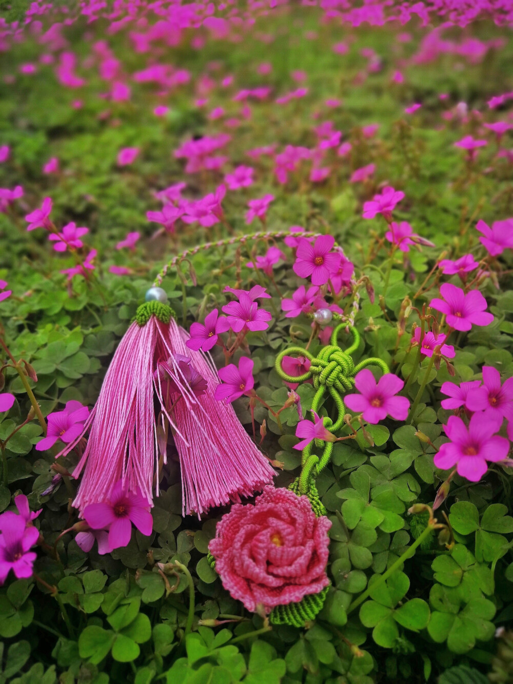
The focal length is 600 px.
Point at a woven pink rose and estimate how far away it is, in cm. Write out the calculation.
Position in the image: (272, 550)
Edge pixels: (229, 591), (313, 511)
Size in pixels = √((313 − 229)² + (591 − 511)²) = 116 px
True size ≈ 4.3 cm
Depth = focal length × true size / size in pixels = 600 × 4.3 / 116 = 22.2 cm
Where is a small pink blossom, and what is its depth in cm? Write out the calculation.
Position in the image: (120, 515)
Edge pixels: (84, 519), (149, 512)
Size in pixels = √((149 − 84)² + (519 − 512)²) = 65 px
True size ≈ 2.5 cm
Depth = focal length × true size / size in pixels = 600 × 2.5 / 65 = 23.1 cm
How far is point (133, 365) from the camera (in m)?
0.268
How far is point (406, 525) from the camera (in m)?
0.248
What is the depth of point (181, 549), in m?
0.247
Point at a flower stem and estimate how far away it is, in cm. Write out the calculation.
Position in the image: (391, 568)
Edge pixels: (348, 614), (433, 525)
Size in pixels = √((433 − 348)² + (614 − 525)²) = 123 px
True size ≈ 4.7 cm
Depth = focal length × true size / size in pixels = 600 × 4.7 / 123 = 22.9 cm
